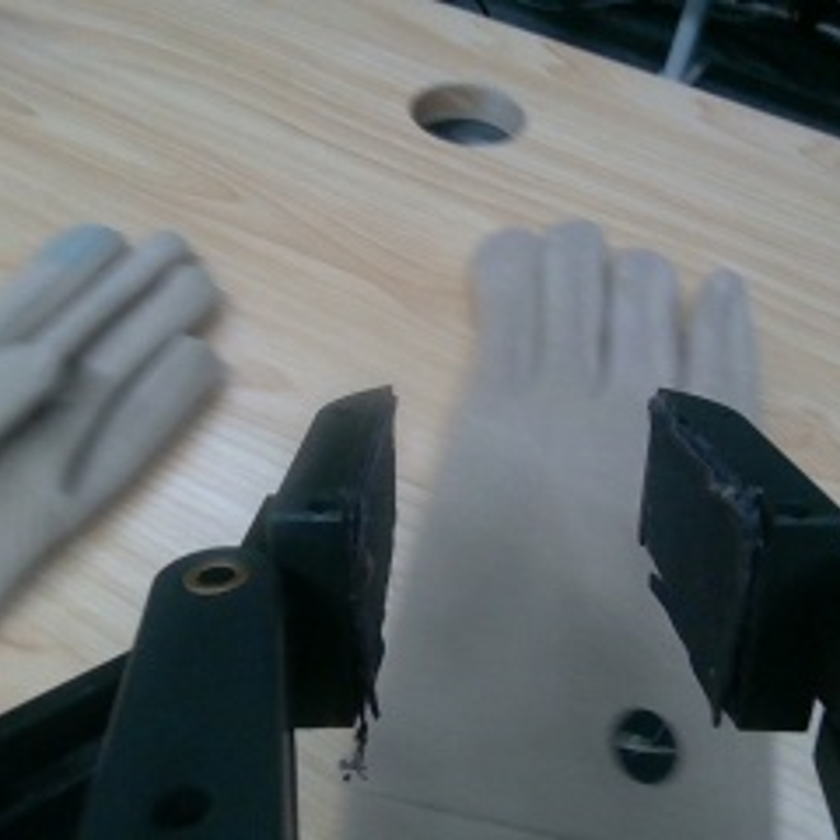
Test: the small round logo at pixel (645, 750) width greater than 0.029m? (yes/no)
No
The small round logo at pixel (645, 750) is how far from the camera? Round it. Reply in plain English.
I'd say 0.16m.
